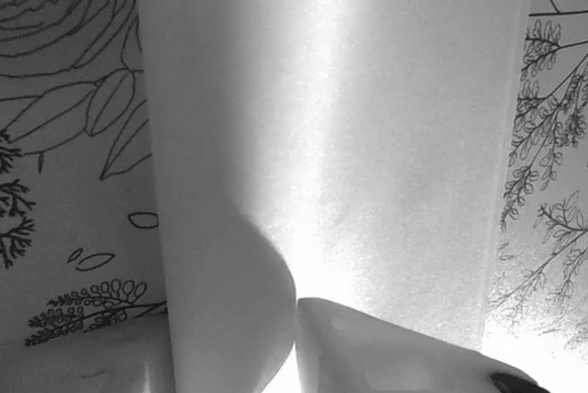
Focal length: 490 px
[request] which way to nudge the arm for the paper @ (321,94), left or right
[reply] right
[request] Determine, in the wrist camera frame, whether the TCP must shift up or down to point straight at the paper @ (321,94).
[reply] up
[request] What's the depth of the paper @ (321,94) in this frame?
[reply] 8.7 centimeters
